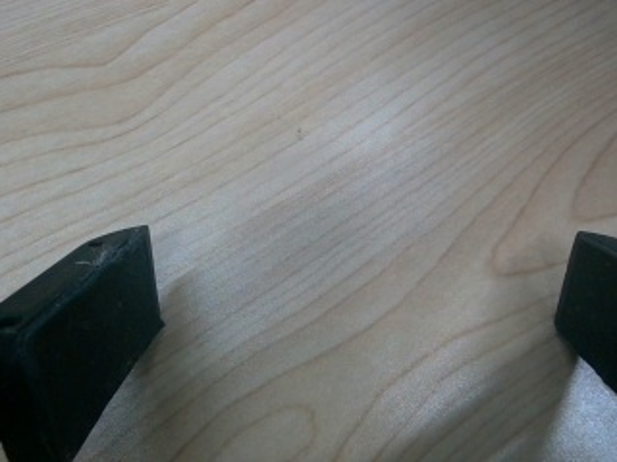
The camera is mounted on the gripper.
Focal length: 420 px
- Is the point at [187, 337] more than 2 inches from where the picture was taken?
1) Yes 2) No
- 1) Yes
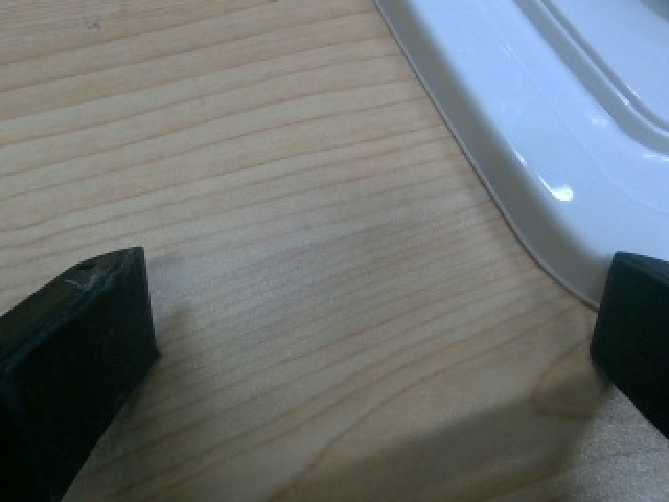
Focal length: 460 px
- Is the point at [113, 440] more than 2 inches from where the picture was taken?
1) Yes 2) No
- 1) Yes
